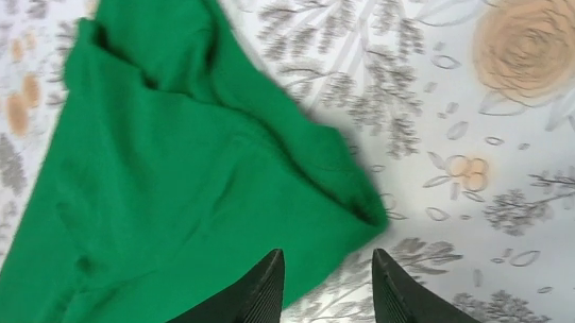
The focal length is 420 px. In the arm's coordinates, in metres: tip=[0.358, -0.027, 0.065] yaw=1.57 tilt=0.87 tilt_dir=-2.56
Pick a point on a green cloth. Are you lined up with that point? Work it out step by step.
Green cloth: at (185, 168)
Where the gripper would land if lowered vertically: (388, 229)
Error right in the image ≈ -0.133 m
Error up in the image ≈ 0.022 m
Image right, in the arm's axes = (cos(yaw), sin(yaw)) = (cos(1.57), sin(1.57)) = (0.001, 1.000)
Image up, in the arm's axes = (-sin(yaw), cos(yaw)) = (-1.000, 0.001)
Move = error right × image right + error up × image up = -0.133 × (0.001, 1.000) + 0.022 × (-1.000, 0.001) = (-0.022, -0.133) m
Target = tip + move = (0.358, -0.027) + (-0.022, -0.133) = (0.336, -0.160) m
Distance to move = √((-0.022)² + (-0.133)²) = 0.135 m
Lined up (within 0.02 m)? 0.135 ≥ 0.02, so no
